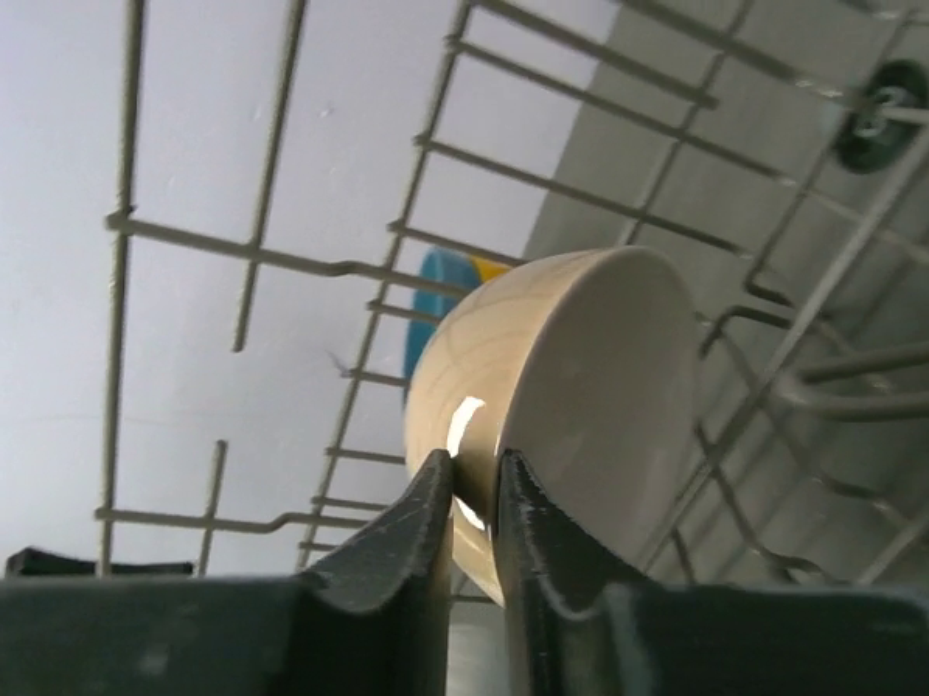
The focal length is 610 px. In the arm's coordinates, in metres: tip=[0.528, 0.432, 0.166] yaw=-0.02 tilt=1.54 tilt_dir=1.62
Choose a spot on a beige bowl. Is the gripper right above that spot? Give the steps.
Beige bowl: pixel (564, 364)
Spot straight below the gripper: (855, 547)
Gap right in the image ≈ 0.003 m
Gap up in the image ≈ 0.036 m
Image right, in the arm's axes = (cos(yaw), sin(yaw)) = (cos(-0.02), sin(-0.02)) = (1.000, -0.020)
Image up, in the arm's axes = (-sin(yaw), cos(yaw)) = (0.020, 1.000)
Move = gap right × image right + gap up × image up = 0.003 × (1.000, -0.020) + 0.036 × (0.020, 1.000) = (0.004, 0.036) m
Goal = tip + move = (0.528, 0.432) + (0.004, 0.036) = (0.532, 0.468) m
Distance to move = √(0.004² + 0.036²) = 0.036 m
Lined up (within 0.02 m)? 0.036 ≥ 0.02, so no
